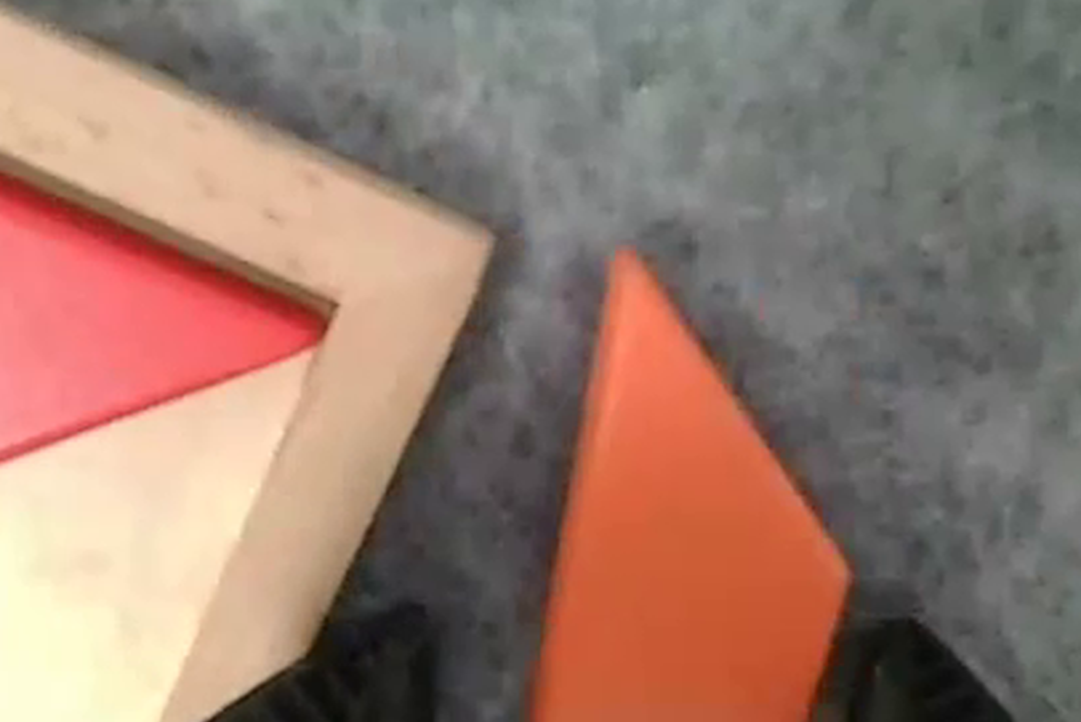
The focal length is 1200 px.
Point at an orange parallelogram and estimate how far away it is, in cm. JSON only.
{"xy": [682, 614], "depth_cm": 10.8}
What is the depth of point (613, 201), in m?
0.105
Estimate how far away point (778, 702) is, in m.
0.112
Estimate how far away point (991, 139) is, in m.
0.103
